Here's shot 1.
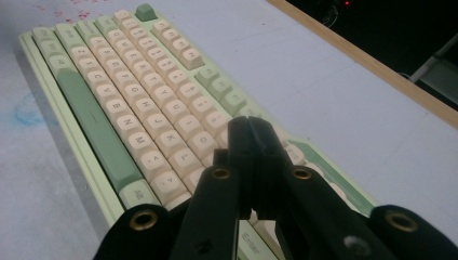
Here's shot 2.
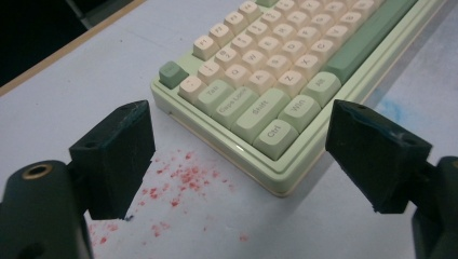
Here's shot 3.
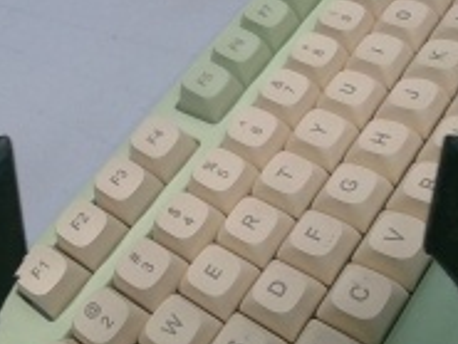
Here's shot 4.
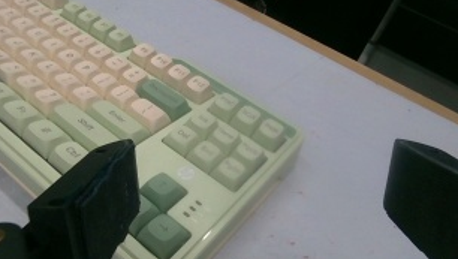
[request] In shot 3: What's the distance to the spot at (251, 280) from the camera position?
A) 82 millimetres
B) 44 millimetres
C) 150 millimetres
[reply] C
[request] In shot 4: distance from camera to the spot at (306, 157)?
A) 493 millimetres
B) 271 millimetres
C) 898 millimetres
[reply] B
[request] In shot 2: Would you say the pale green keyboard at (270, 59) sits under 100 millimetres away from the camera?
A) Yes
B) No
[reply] B
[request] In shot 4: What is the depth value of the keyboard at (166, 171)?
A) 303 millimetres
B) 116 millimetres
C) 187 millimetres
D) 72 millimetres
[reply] C
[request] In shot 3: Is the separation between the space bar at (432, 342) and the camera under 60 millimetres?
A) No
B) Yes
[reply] A
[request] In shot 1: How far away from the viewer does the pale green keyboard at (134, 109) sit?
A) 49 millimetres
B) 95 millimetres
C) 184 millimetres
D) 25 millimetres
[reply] C
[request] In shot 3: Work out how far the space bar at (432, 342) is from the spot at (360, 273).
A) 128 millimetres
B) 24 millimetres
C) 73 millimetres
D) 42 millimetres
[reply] B
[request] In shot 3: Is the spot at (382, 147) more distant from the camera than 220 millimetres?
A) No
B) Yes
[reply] A
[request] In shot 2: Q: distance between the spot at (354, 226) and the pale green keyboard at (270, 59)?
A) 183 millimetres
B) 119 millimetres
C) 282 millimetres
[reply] B
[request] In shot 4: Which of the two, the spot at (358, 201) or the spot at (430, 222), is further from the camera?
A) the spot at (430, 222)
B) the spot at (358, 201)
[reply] B
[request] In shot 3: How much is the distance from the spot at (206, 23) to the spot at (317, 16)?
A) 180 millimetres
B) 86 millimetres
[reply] B
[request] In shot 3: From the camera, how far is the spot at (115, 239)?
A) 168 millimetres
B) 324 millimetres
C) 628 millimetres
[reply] A
